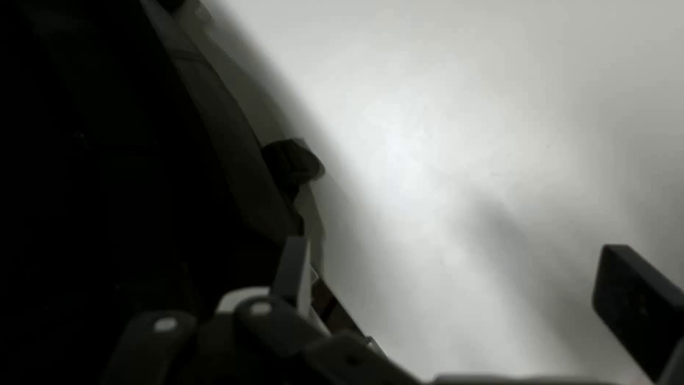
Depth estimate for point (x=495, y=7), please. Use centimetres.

Looks like 32.1 cm.

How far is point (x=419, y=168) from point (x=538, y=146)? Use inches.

Approximately 2.8 in.

